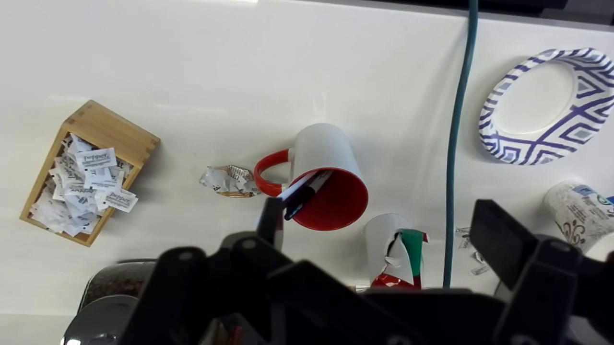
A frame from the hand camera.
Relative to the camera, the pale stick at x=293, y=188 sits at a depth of 37.0 centimeters.
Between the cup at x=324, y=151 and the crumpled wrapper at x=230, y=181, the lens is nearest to the cup.
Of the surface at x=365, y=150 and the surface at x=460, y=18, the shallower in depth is the surface at x=460, y=18.
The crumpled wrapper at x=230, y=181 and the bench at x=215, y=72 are 14.0 centimeters apart.
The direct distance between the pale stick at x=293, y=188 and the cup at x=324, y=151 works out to 5.3 centimeters.
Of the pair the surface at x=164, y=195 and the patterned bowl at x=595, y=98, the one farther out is the surface at x=164, y=195.
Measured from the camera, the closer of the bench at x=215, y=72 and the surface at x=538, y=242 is the surface at x=538, y=242.
